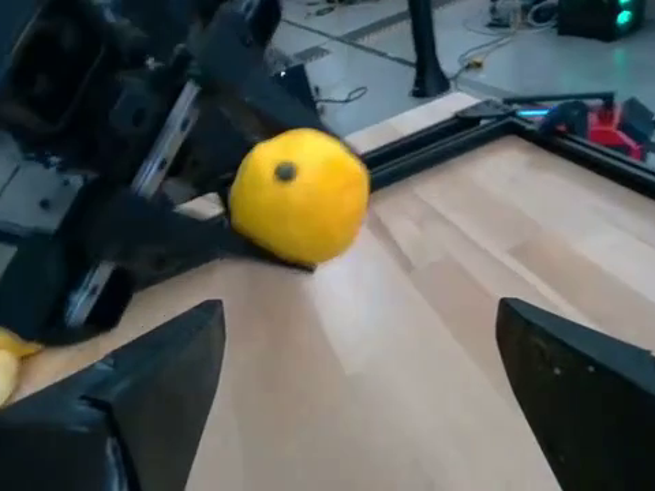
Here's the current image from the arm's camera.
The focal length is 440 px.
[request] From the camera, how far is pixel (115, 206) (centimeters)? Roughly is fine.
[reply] 16 cm
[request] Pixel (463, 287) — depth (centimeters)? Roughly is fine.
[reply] 41 cm
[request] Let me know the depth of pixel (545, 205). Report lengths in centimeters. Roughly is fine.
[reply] 47 cm
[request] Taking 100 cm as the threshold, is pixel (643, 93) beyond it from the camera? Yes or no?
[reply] yes
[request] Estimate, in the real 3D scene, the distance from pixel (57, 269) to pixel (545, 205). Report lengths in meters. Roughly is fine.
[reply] 0.45 m
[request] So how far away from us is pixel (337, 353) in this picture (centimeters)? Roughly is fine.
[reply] 39 cm
